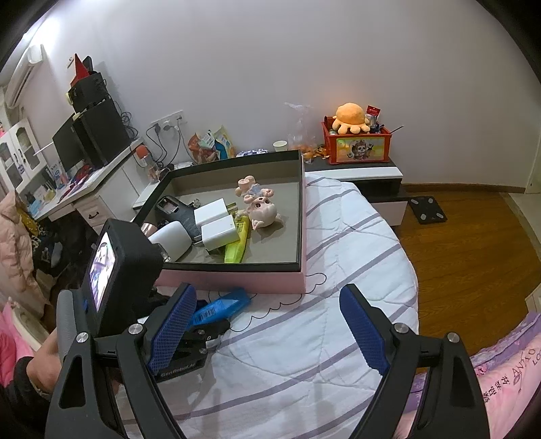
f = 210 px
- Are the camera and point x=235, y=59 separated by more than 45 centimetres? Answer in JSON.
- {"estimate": true}
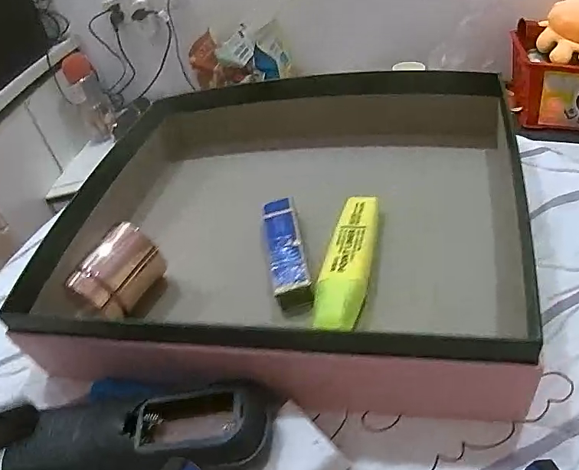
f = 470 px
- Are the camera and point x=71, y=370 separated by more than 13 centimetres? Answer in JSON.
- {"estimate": true}
